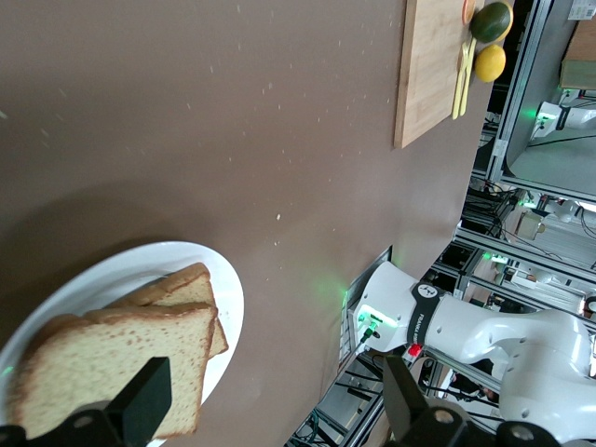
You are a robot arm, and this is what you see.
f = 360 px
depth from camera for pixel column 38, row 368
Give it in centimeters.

22.6

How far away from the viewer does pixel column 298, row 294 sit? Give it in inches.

21.8

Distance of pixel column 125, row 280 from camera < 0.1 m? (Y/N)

N

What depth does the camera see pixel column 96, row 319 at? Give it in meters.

0.252

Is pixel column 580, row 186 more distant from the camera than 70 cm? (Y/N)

Y

